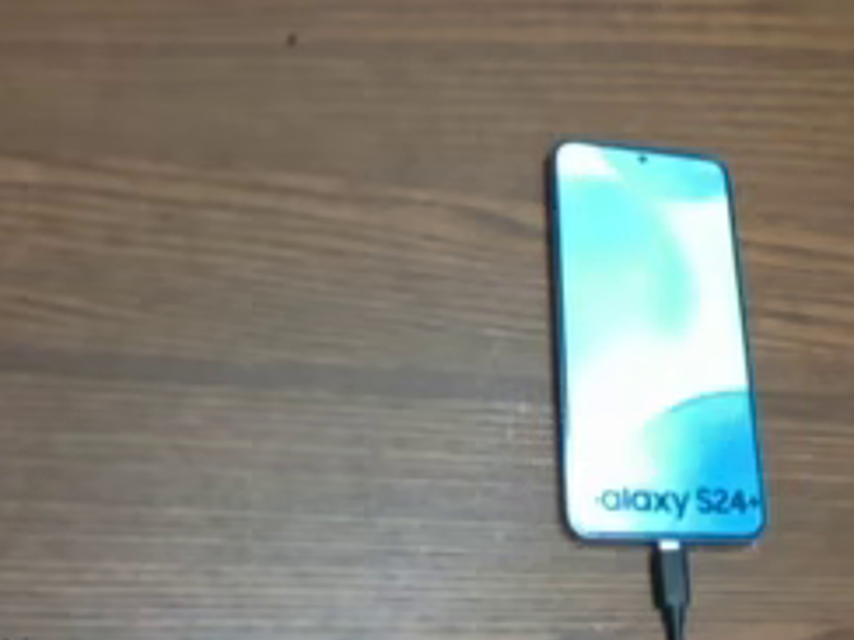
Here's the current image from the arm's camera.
- How wide must the gripper open to fit around the phone?
A) 4cm B) 7cm C) 14cm
- B) 7cm
- How far is the phone from where the picture was taken?
A) 42cm B) 70cm
- A) 42cm
